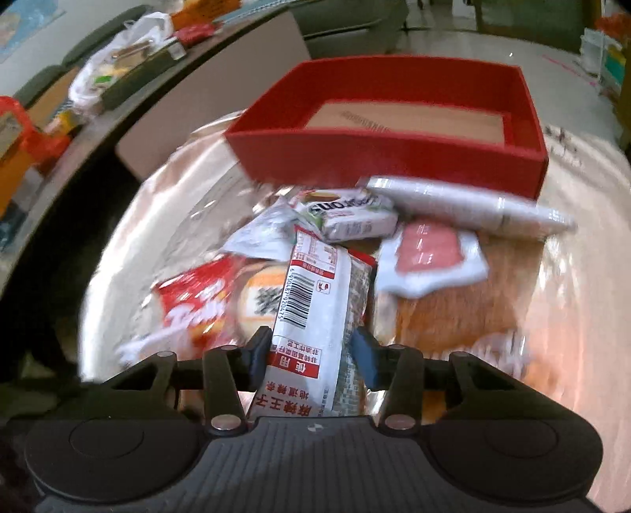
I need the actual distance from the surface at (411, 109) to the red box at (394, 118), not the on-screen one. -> 2.9 cm
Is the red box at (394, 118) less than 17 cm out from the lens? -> no
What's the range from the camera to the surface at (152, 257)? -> 31.1 cm
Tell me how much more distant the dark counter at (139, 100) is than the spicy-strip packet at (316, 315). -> 20.2 cm
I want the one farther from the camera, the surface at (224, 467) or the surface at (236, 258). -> the surface at (236, 258)
